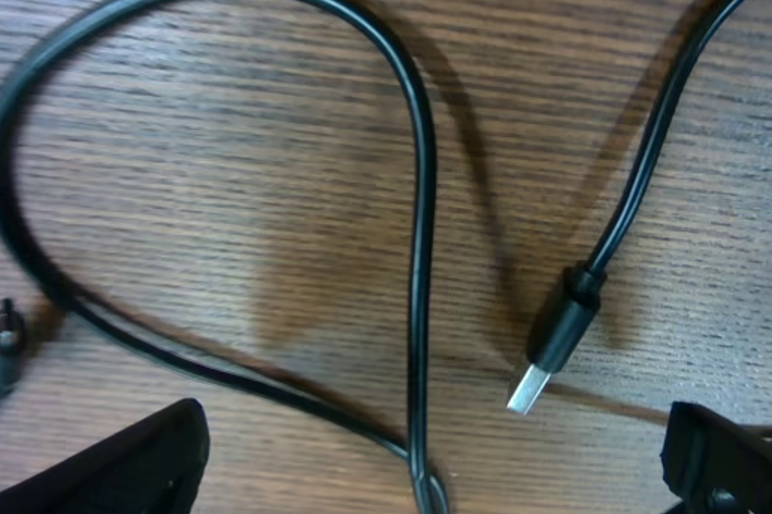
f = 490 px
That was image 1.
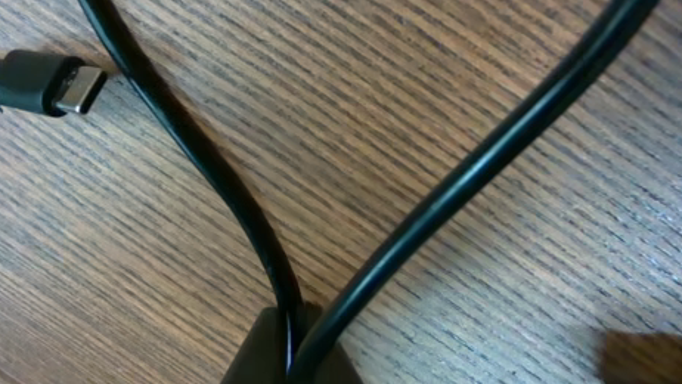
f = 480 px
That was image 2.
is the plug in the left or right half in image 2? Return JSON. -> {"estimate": "left"}
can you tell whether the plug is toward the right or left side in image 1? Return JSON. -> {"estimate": "right"}
